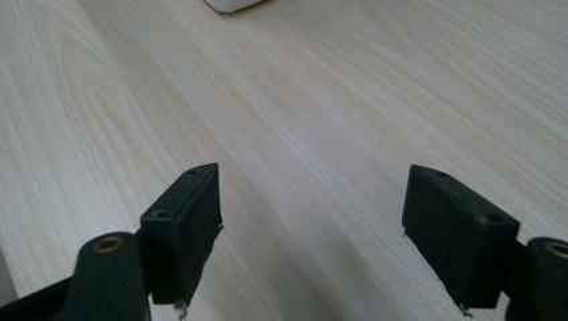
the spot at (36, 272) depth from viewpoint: 5.1 inches
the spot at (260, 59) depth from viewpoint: 7.3 inches
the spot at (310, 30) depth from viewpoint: 7.8 inches
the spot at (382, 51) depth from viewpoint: 7.5 inches
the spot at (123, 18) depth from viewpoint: 8.0 inches
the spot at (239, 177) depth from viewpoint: 5.9 inches
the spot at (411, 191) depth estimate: 3.8 inches
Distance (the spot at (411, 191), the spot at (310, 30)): 5.8 inches
